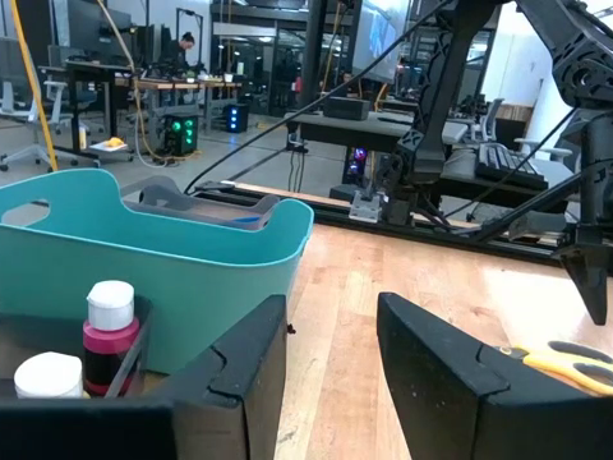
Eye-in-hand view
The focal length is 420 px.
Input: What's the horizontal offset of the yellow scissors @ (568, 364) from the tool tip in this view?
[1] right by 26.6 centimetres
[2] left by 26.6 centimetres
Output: 1
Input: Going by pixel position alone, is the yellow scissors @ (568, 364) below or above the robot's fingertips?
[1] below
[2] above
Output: 1
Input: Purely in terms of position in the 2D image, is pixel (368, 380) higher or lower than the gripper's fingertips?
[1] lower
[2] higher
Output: 1
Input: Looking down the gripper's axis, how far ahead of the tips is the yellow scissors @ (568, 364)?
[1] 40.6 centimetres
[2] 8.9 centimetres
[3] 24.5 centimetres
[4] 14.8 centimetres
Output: 3
